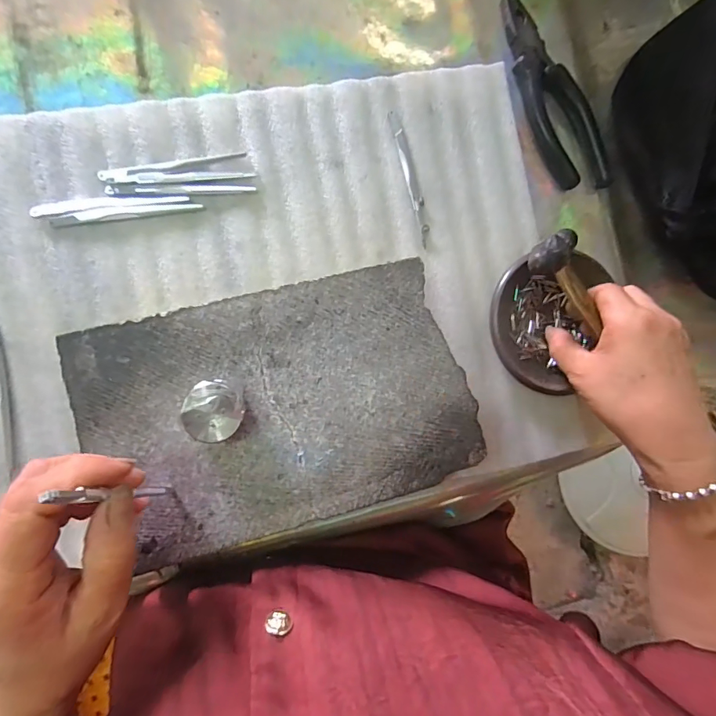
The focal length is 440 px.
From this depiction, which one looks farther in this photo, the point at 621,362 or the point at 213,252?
the point at 213,252

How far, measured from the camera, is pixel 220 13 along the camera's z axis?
0.33 meters

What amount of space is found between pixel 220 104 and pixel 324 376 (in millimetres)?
220

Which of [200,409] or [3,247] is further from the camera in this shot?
[3,247]

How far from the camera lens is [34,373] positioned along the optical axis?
31.0 cm

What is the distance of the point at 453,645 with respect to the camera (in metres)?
0.20

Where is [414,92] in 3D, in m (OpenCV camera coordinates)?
(0.045, -0.210, 0.347)

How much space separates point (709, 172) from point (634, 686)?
14.55 inches

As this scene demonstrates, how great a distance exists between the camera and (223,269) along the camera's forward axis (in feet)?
1.07

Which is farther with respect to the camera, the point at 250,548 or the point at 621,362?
the point at 250,548

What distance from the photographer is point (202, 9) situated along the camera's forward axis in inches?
13.02

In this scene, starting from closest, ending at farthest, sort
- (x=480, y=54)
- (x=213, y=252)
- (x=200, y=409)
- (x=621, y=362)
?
1. (x=200, y=409)
2. (x=621, y=362)
3. (x=213, y=252)
4. (x=480, y=54)

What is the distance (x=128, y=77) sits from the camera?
32.0 cm

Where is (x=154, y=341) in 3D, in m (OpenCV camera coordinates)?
(-0.122, -0.010, 0.267)

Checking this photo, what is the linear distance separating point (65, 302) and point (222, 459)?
0.16 meters

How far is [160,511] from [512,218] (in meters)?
0.33

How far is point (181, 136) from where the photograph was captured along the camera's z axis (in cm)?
32.1

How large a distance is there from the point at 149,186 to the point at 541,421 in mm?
347

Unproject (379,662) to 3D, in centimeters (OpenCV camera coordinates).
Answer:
(1.0, 14.3, 20.6)

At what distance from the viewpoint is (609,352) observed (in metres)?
0.29

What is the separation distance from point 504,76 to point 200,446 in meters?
0.36

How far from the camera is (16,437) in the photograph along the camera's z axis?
0.31 m

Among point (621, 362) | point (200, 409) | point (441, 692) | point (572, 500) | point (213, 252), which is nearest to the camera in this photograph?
point (441, 692)
